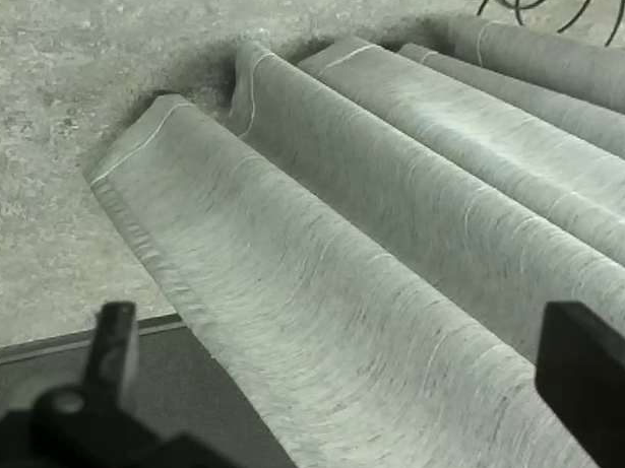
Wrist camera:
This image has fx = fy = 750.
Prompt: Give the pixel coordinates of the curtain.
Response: (310, 271)

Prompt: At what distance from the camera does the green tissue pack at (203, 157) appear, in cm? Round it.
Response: This image doesn't seem to have a green tissue pack in it.

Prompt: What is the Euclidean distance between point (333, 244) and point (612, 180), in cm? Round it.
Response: Close to 30 cm.

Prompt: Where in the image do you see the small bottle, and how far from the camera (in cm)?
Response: I can't answer that: there isn't a small bottle in the photo.

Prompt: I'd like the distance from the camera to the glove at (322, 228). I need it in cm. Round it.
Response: No glove in view, so I can't say.

